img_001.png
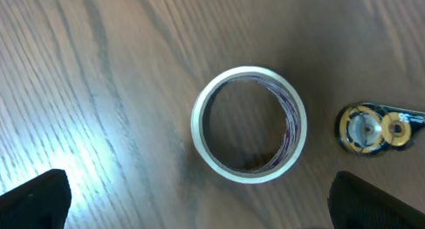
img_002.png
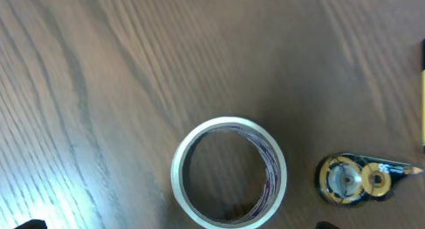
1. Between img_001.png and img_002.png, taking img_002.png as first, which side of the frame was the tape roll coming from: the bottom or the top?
the bottom
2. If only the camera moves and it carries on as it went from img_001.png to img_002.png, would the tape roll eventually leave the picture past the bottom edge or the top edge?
the bottom edge
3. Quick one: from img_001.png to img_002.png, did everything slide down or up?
down
